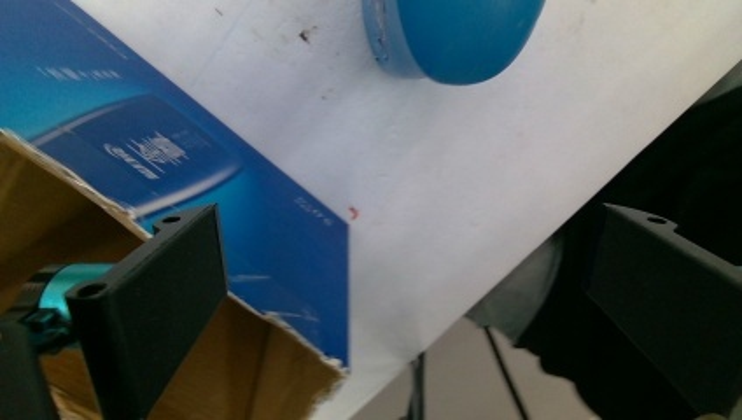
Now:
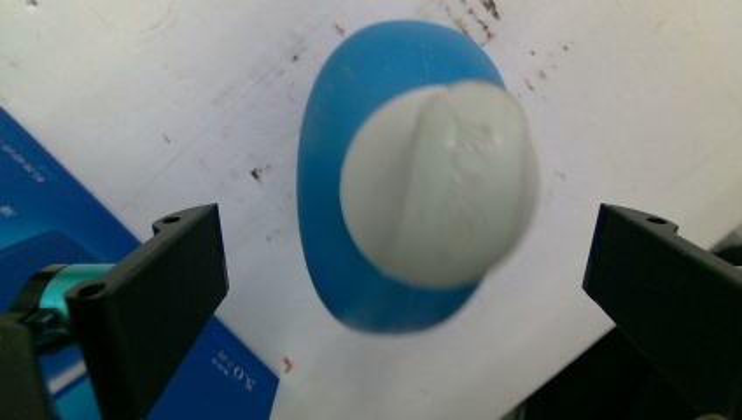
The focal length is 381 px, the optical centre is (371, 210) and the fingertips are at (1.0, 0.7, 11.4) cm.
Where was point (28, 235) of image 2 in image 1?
[128, 95]
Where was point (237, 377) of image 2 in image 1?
[316, 216]
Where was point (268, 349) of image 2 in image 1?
[335, 200]
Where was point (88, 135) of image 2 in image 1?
[149, 18]
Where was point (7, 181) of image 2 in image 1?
[102, 56]
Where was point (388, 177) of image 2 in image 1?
out of view
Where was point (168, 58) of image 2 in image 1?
out of view
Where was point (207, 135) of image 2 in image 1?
[255, 3]
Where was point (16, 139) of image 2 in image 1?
[93, 25]
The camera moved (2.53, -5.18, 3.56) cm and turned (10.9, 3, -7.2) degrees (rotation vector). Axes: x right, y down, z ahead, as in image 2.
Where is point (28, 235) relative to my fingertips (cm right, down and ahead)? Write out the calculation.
In image 1: (128, 95)
Lens distortion: small
Corrected for the turn = (128, 95) rotated by (-10.9, -3, 7.2) degrees = (123, 138)
Disparity in y = 138 - 235 = -97 px
Pixels from centre = 138 - 210 = -72 px
Depth = (focal length × move down - pixels from centre × move ahead) / disparity = (381 × (-5.18) - (-72) × 3.56) / (-97) = (-1973.58 - (-256.32)) / (-97) = -1717.26 / (-97) = 17.7 cm
Right of the camera ≈ -16.1 cm
Down from the camera ≈ 1.2 cm
Offset = (right, down, depth) - fingertips = (-16.1, 1.2, 17.7) - (1.0, 0.7, 11.4) = (-17.1, 0.5, 6.3) cm
Is that point where the fingertips would close? no
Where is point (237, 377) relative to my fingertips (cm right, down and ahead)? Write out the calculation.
In image 1: (316, 216)
Lens distortion: small
Corrected for the turn = (316, 216) rotated by (-10.9, -3, 7.2) degrees = (289, 281)
Disparity in y = 281 - 377 = -96 px
Pixels from centre = 281 - 210 = 71 px
Depth = (focal length × move down - pixels from centre × move ahead) / disparity = (381 × (-5.18) - 71 × 3.56) / (-96) = (-1973.58 - 252.76) / (-96) = -2226.34 / (-96) = 23.2 cm
Right of the camera = (x - centre x) × depth / focal length = (237 - 371) × 23.2 / 381 = -8.2 cm
Down from the camera = (y - centre y) × depth / focal length = (377 - 210) × 23.2 / 381 = 10.2 cm
Offset = (right, down, depth) - fingertips = (-8.2, 10.2, 23.2) - (1.0, 0.7, 11.4) = (-9.2, 9.5, 11.8) cm
Is that point where the fingertips would close? no
